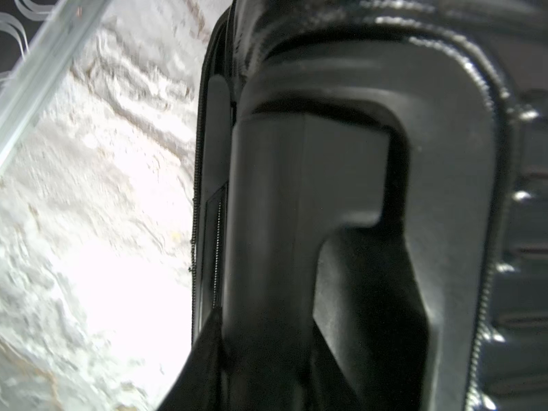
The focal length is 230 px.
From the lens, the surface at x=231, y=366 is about 67 millimetres away.
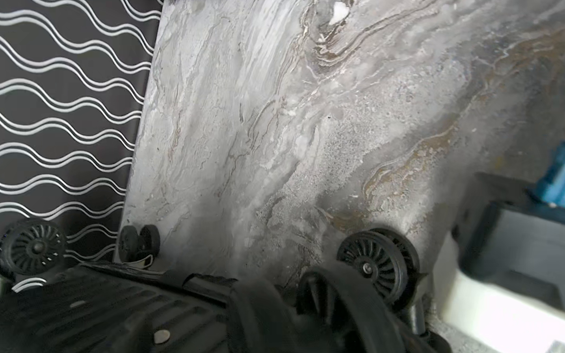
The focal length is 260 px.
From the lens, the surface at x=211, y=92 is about 347 millimetres away.
